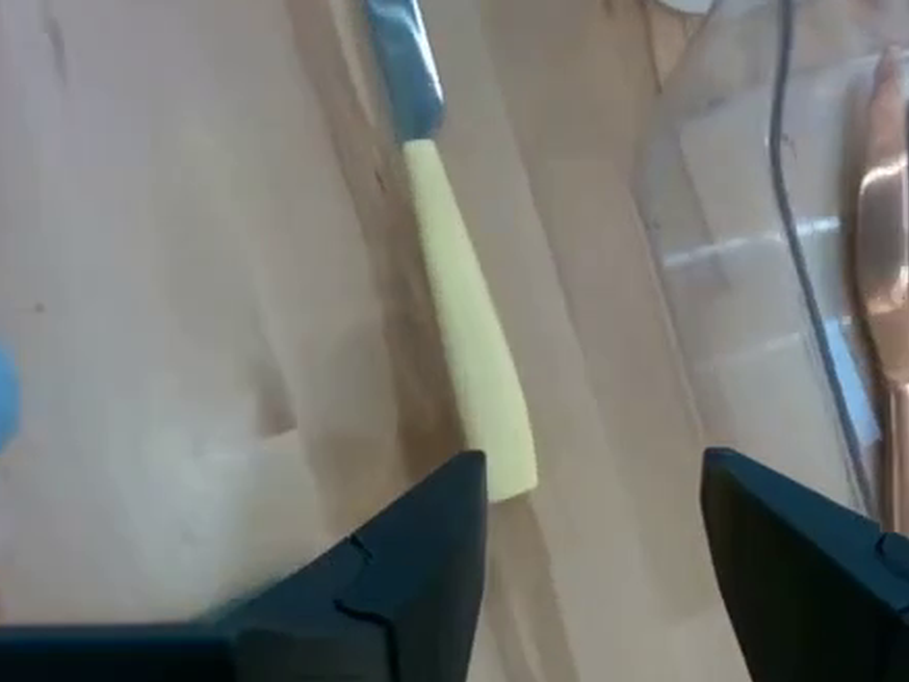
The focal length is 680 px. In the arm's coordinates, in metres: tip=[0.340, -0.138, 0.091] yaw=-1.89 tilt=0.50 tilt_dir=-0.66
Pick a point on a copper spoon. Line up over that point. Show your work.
Copper spoon: pixel (887, 271)
Where the gripper would land: (525, 468)
Gap right in the image ~ 0.129 m
Gap up in the image ~ 0.067 m
Image right, in the arm's axes = (cos(yaw), sin(yaw)) = (cos(-1.89), sin(-1.89)) = (-0.314, -0.949)
Image up, in the arm's axes = (-sin(yaw), cos(yaw)) = (0.949, -0.314)
Move = gap right * image right + gap up * image up = 0.129 * (-0.314, -0.949) + 0.067 * (0.949, -0.314) = (0.023, -0.143) m
New position = tip + move = (0.340, -0.138) + (0.023, -0.143) = (0.363, -0.281) m
Distance to move = sqrt(0.023**2 + (-0.143)**2) = 0.145 m
Lined up already (within 0.02 m)? 0.145 >= 0.02, so no
